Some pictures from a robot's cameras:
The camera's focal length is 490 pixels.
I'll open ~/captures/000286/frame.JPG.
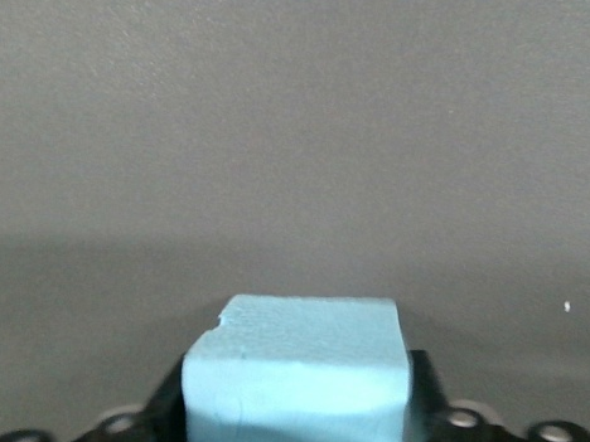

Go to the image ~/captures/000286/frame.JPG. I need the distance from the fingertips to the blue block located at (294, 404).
4.0 centimetres

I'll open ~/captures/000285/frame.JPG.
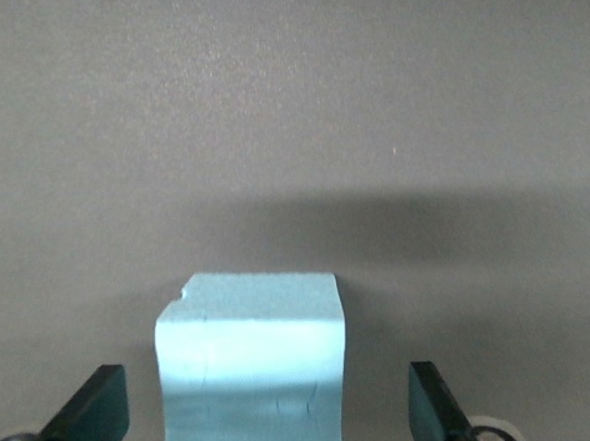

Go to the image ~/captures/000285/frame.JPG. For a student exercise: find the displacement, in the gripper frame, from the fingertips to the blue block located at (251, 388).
Left: 0.4 centimetres, then up: 1.2 centimetres, then back: 2.2 centimetres

